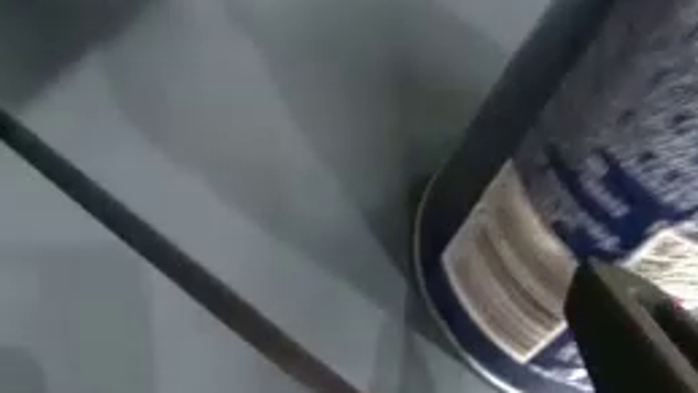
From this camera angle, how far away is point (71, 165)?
0.181 metres

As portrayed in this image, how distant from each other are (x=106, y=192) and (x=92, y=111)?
0.020 meters

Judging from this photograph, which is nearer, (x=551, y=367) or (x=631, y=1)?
(x=631, y=1)

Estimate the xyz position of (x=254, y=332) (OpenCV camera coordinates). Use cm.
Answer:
(-1.8, 2.6, 17.0)

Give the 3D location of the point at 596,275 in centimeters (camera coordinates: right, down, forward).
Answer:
(3.2, 1.1, 12.9)

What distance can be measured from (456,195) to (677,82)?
2.31 inches

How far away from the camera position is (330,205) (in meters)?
0.188

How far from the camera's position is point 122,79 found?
7.64 inches

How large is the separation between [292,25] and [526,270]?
0.291 ft

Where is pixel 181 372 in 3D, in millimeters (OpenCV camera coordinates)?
(-31, 33, 163)

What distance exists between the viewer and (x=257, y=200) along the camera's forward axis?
18.5 centimetres

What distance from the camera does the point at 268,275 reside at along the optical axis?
17.6 cm

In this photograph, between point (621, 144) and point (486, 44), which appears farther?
point (486, 44)

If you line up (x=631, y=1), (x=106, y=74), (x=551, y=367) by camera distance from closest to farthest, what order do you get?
(x=631, y=1)
(x=551, y=367)
(x=106, y=74)

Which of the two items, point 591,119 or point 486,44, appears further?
point 486,44

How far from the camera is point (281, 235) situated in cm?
18.2

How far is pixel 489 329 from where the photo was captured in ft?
0.544

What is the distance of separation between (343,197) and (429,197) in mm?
17

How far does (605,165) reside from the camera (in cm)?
12.7

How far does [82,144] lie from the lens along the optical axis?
0.604 ft

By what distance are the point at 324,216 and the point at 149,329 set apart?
0.143 feet

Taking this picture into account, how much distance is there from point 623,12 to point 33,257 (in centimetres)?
11.1

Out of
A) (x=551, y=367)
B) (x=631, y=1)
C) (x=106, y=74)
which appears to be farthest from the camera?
(x=106, y=74)
